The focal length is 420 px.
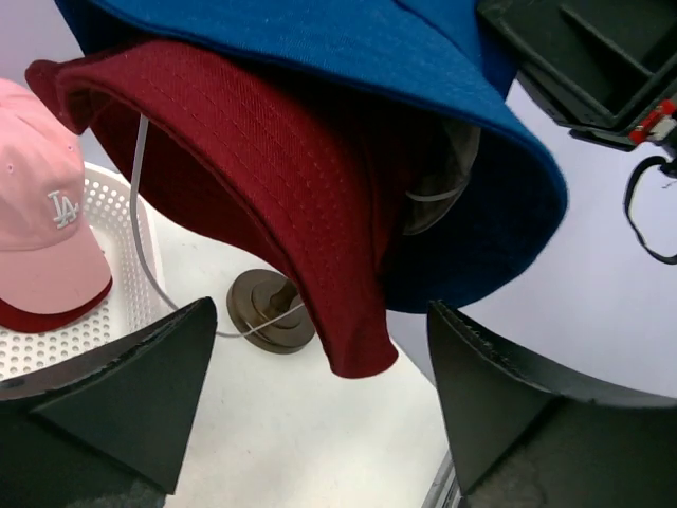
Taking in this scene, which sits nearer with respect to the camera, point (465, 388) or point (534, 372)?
point (534, 372)

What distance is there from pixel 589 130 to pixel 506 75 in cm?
4.9

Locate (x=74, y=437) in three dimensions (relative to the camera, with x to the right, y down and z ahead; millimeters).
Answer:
(-44, 30, 69)

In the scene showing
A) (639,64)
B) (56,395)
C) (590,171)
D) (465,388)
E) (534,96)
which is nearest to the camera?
(56,395)

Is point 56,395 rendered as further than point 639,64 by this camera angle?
No

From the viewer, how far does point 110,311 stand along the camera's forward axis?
0.508 meters

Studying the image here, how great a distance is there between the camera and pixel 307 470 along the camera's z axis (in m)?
0.528

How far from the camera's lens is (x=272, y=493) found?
0.482 m

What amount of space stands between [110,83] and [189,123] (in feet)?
0.077

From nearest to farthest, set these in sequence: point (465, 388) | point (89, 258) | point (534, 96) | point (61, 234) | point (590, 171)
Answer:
1. point (465, 388)
2. point (534, 96)
3. point (61, 234)
4. point (89, 258)
5. point (590, 171)

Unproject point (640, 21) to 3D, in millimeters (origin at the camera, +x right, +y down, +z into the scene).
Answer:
(129, -101, 175)

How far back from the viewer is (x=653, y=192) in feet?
1.943

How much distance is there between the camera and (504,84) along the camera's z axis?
7.75 inches

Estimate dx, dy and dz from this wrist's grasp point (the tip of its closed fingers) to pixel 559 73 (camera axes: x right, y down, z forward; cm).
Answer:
(10.3, -9.9, 3.2)

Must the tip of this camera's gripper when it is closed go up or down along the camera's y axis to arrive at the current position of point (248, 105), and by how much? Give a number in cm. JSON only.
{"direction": "up", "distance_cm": 5.8}

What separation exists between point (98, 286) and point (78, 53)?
0.897 ft

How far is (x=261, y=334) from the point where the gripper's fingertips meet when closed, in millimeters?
486

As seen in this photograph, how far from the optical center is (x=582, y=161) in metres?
0.649

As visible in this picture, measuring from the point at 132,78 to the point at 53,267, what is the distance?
0.411 meters

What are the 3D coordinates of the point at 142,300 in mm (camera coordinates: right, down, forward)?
(-232, 49, 495)

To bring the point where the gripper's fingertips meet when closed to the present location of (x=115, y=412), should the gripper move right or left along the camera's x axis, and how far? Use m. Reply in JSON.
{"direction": "left", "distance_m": 0.038}

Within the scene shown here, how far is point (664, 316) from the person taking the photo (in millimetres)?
646

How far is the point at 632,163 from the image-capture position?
61.6cm

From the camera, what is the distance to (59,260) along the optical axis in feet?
1.423

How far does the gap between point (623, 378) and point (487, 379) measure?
0.778 m

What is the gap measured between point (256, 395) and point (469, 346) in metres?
0.507

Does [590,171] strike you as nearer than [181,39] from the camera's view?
No
